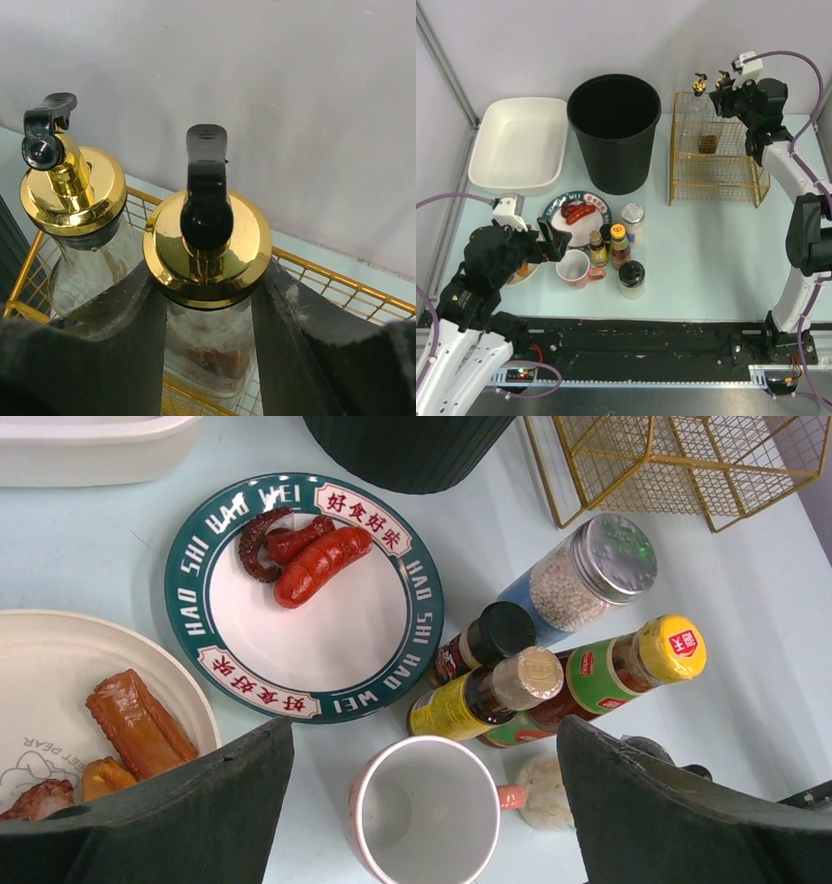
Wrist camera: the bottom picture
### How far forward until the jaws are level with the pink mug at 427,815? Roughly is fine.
0.04 meters

